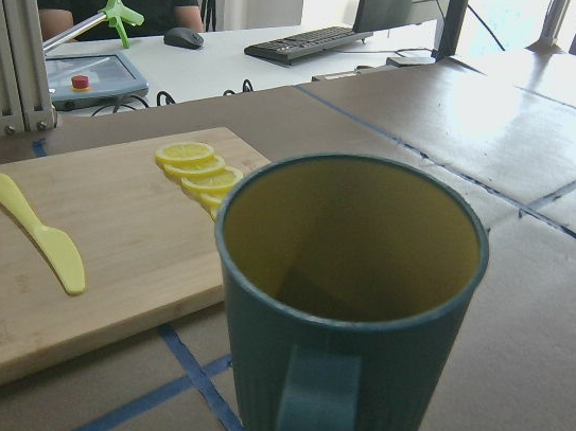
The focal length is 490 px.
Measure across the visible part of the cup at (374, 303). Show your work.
Actual size ≈ 6.7 cm
Edges: (226, 303), (468, 303)
Apparent size = 468 - 226 = 242 px
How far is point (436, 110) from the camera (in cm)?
76.2
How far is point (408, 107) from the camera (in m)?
0.76
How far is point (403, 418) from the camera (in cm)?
14.3
